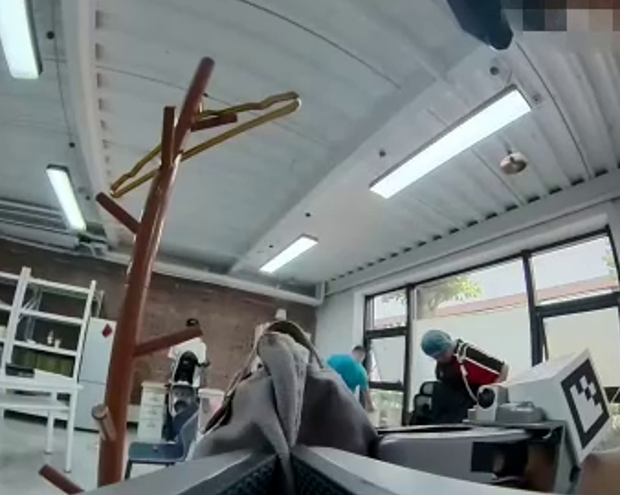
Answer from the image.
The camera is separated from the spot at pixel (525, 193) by 2443 mm.
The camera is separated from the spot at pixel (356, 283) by 4575 mm.
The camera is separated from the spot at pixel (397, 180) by 2037 mm.
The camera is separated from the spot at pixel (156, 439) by 2726 mm.
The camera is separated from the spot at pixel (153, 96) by 1776 mm.
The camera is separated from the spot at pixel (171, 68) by 1610 mm.
